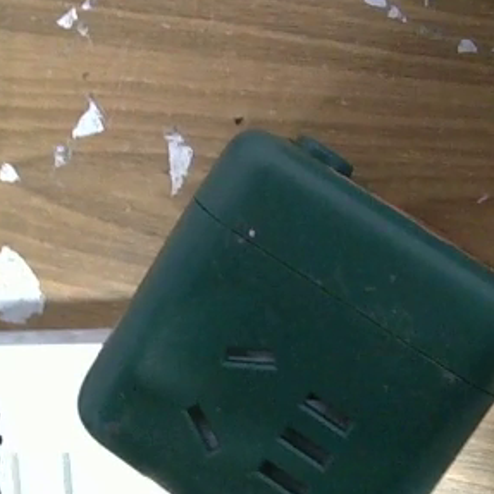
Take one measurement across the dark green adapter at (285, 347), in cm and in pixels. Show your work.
True span ~ 5.3 cm
Endpoints: (156, 257), (450, 462)
Span in pixels = sqrt((450 - 156)**2 + (462 - 257)**2) = 358 px
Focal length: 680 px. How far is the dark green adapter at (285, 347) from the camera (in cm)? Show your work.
Depth = focal length * true span / span in pixels = 680 * 5.3 / 358 = 10.1 cm
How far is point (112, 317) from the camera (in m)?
0.165
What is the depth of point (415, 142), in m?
0.153
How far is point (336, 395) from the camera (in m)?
0.098
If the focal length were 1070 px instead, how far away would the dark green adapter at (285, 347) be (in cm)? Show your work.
Depth = focal length * true span / span in pixels = 1070 * 5.3 / 358 = 15.8 cm
